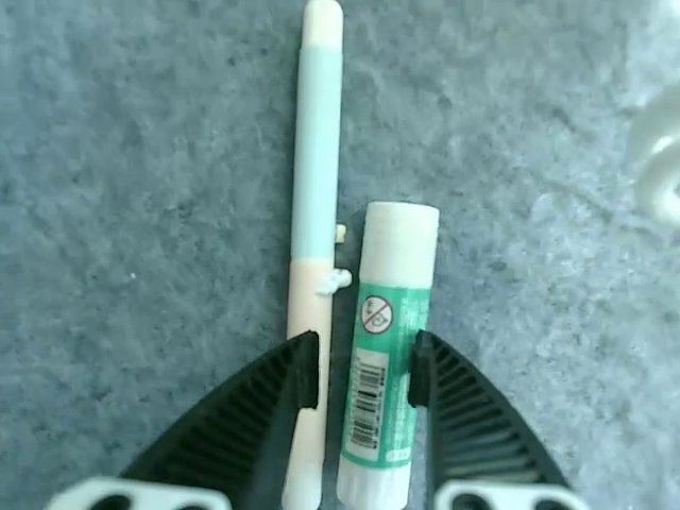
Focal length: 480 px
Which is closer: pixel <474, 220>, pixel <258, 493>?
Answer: Pixel <258, 493>.
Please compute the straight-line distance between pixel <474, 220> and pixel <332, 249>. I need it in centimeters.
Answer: 4.3 centimeters.
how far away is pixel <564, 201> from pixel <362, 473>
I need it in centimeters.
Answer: 9.5 centimeters.
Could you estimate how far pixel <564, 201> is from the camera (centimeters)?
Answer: 14.1 centimeters.
